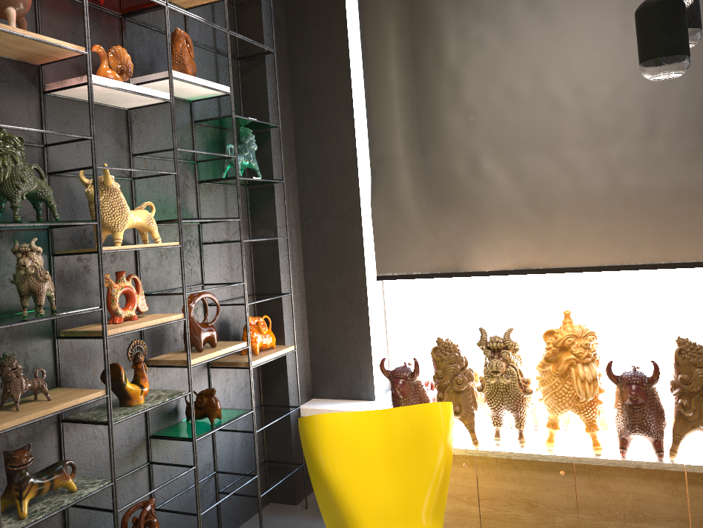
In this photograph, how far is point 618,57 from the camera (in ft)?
11.2

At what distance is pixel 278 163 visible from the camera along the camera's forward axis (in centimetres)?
404

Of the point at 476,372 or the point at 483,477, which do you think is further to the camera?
the point at 476,372

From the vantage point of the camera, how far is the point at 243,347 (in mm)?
3473

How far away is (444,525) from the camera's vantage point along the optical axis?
337cm

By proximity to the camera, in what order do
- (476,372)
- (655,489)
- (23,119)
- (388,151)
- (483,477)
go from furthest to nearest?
1. (388,151)
2. (476,372)
3. (483,477)
4. (655,489)
5. (23,119)

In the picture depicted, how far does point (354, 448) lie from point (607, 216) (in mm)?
1855

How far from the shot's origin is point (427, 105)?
3.84 metres

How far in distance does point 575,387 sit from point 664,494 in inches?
23.0

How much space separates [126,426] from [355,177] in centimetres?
195

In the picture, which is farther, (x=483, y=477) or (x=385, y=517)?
(x=483, y=477)

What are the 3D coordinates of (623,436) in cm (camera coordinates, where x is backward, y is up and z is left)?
(-298, -75, -120)

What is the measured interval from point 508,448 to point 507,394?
26cm

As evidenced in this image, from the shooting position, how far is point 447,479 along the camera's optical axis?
2.74 metres

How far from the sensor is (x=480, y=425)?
11.8 ft

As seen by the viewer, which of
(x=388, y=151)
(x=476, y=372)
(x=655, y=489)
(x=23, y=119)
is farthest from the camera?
(x=388, y=151)

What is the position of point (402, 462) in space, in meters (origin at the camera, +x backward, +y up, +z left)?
(-2.72, -0.79, -0.20)

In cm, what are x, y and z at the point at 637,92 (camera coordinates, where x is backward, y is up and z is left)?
(-339, 90, -150)

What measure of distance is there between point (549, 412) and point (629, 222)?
1115mm

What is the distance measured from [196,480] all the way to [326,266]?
62.4 inches

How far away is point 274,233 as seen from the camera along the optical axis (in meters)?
4.01

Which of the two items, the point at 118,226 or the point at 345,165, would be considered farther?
the point at 345,165

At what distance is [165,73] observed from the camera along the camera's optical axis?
9.92 feet
